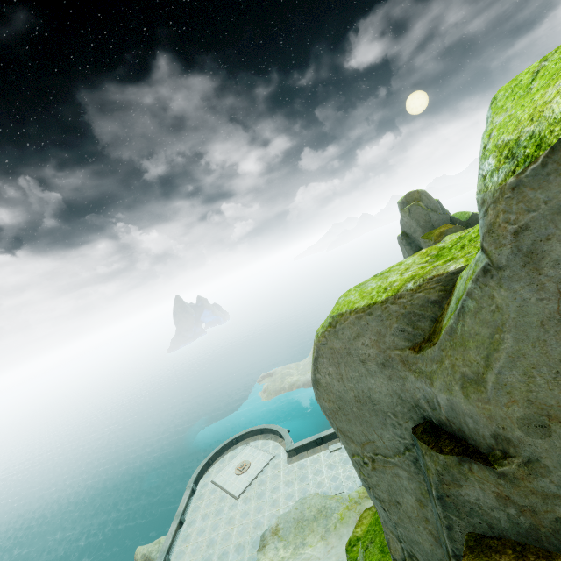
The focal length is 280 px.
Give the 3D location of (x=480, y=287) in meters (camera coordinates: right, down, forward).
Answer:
(1.22, 0.05, 1.70)

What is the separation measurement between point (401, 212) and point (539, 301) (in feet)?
80.6

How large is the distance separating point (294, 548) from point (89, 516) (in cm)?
8198

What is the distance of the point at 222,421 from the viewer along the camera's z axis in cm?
7019

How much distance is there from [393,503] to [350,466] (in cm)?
2771

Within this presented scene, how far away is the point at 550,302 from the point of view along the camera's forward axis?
1422 millimetres

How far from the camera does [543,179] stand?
4.45 feet

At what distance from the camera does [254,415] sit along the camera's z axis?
66188mm

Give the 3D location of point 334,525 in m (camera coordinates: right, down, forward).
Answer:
(3.99, 18.12, 20.75)

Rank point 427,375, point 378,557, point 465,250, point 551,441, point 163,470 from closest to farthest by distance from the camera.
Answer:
1. point 551,441
2. point 427,375
3. point 465,250
4. point 378,557
5. point 163,470

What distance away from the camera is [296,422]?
57594mm

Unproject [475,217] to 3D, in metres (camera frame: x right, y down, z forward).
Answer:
(14.25, -4.58, 20.50)

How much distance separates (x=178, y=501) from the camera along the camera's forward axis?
56.6m

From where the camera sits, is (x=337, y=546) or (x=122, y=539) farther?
(x=122, y=539)

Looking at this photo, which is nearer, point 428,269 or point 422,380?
point 422,380

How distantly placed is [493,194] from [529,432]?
4.36 ft

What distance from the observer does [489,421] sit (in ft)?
5.54

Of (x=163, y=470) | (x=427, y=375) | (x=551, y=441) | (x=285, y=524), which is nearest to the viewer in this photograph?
(x=551, y=441)

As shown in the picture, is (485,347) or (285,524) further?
(285,524)

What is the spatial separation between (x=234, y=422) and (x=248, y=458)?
38072mm

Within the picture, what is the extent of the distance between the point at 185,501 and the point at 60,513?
79.1m

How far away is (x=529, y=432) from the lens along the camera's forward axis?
5.08 ft

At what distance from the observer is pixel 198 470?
110 feet
